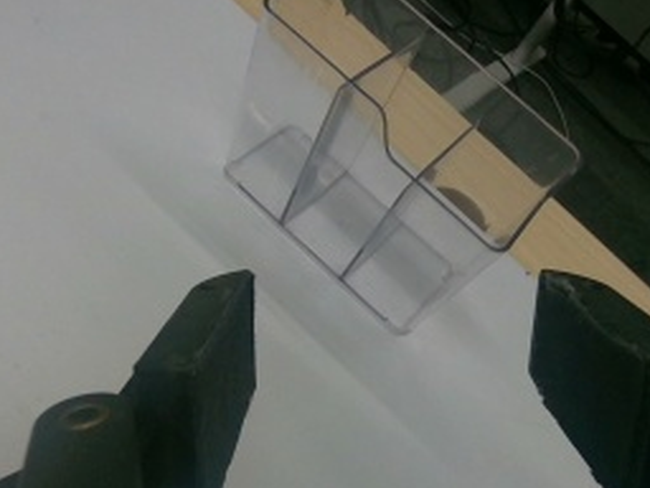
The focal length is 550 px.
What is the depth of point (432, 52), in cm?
22.9
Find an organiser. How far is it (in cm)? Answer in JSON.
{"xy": [402, 176], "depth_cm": 21.1}
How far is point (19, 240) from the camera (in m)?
0.231
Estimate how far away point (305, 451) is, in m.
0.235
